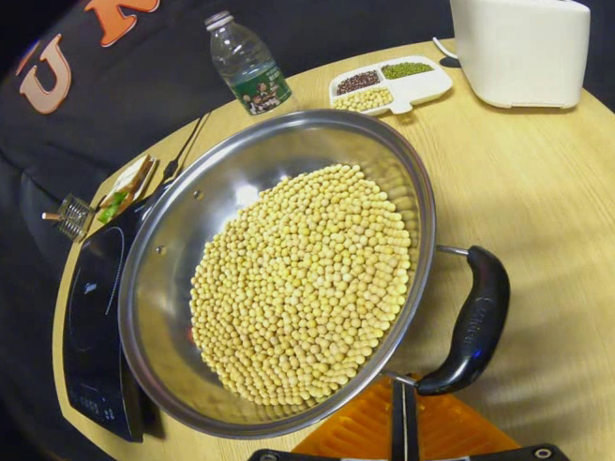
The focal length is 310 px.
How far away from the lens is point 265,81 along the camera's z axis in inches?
11.78

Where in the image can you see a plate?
[123,186]

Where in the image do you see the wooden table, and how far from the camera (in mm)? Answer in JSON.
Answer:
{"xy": [601, 280], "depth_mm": 120}

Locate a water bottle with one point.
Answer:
(247, 65)

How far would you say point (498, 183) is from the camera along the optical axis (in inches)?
7.88

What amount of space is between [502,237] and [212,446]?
0.30 m

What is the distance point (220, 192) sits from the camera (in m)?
0.28

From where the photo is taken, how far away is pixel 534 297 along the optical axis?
141 mm

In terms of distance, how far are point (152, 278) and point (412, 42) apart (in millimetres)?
660

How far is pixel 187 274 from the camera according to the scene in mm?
274

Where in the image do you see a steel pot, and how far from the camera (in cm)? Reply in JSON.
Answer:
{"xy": [170, 280], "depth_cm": 26.8}

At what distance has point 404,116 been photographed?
301 millimetres

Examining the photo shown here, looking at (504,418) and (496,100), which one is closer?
(504,418)

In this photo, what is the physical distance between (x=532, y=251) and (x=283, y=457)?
0.20 meters

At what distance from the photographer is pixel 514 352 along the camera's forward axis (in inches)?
5.11

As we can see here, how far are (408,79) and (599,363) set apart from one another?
15.53 inches

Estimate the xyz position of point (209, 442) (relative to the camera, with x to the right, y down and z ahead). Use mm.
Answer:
(-104, 195, 186)

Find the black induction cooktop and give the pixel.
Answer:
(90, 318)

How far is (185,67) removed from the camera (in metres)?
0.54

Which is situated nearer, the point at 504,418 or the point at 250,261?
the point at 504,418

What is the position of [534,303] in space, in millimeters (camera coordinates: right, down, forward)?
(136, 51, 139)

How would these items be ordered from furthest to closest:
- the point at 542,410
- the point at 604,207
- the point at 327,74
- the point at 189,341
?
the point at 327,74 → the point at 189,341 → the point at 604,207 → the point at 542,410

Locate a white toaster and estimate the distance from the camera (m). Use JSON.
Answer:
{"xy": [521, 41], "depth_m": 0.165}
